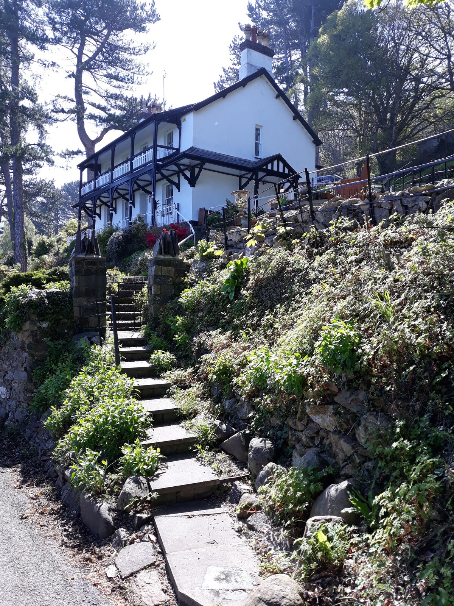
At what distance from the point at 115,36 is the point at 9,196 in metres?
12.1

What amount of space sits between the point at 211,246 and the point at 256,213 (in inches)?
64.2

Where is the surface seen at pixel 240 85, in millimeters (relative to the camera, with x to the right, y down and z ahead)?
(584, -9724, 20062)

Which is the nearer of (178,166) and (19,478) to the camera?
(19,478)

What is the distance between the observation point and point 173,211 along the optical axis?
66.1 ft

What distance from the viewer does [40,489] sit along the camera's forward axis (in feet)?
20.6

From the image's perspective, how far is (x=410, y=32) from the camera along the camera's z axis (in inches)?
730

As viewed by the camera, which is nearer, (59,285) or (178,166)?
(59,285)

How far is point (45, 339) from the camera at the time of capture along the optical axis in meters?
8.79

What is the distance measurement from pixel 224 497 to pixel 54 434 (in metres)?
3.37

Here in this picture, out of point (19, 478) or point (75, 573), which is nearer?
point (75, 573)

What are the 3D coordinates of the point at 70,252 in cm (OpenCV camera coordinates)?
(-807, -262, 2308)

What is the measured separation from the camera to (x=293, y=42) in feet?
104

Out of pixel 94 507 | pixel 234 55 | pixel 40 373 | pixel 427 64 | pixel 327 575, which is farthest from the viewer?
pixel 234 55

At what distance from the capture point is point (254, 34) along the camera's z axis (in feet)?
69.9

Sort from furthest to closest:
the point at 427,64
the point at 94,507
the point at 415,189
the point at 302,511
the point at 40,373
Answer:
the point at 427,64
the point at 40,373
the point at 415,189
the point at 94,507
the point at 302,511

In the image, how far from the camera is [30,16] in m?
24.0

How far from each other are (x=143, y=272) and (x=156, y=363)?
7.27 meters

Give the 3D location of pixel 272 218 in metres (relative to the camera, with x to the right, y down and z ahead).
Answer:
(0.91, -1.69, 9.00)

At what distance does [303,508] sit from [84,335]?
621 cm

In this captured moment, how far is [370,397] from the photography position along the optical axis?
390 centimetres

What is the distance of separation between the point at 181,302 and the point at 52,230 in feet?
147

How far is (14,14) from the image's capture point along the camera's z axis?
22734 mm
